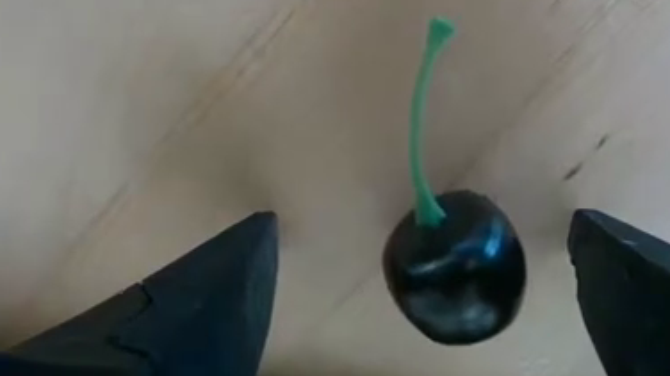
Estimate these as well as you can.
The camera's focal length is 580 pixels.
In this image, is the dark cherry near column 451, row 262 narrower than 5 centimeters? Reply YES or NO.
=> YES
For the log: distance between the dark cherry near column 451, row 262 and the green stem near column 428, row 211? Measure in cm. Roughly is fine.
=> roughly 1 centimeter
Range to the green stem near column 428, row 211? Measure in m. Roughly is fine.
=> roughly 0.10 meters
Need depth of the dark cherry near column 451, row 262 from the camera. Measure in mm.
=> roughly 92 millimeters
